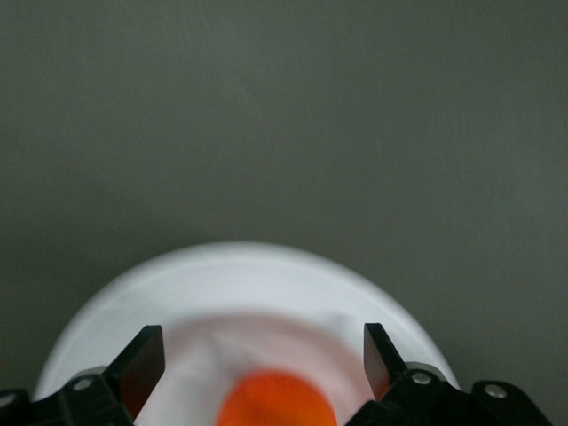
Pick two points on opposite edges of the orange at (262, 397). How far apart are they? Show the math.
Physical size ≈ 5.6 cm
Edges: (226, 397), (326, 397)
Size in pixels = 326 − 226 = 100 px
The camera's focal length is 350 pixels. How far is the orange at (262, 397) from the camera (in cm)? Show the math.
Distance from the camera = focal length × physical size / size in pixels = 350 × 5.6 / 100 = 19.6 cm
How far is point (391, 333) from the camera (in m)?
0.159
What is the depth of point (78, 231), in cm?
20.5
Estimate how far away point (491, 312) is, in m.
0.186
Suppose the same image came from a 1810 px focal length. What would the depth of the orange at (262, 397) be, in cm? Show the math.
Distance from the camera = focal length × physical size / size in pixels = 1810 × 5.6 / 100 = 101.4 cm
